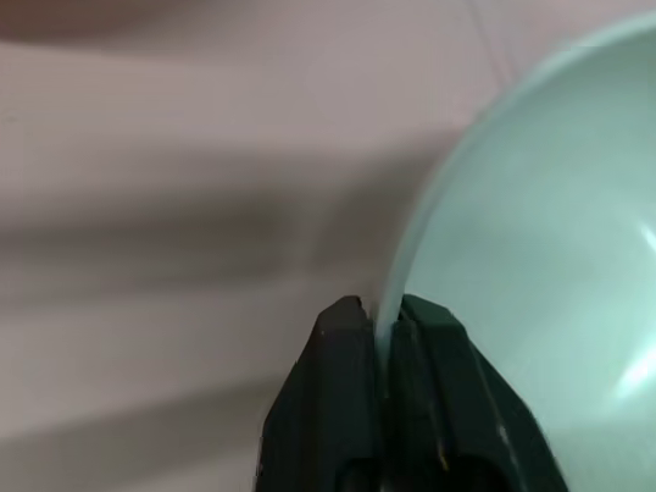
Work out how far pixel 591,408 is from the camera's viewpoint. About 0.129 m.
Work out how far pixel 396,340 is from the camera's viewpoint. About 0.074 m.
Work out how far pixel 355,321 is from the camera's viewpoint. About 0.076 m.
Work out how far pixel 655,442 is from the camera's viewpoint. About 0.130 m.
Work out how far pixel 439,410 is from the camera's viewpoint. About 0.062 m.
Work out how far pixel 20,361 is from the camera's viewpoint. About 0.100 m.
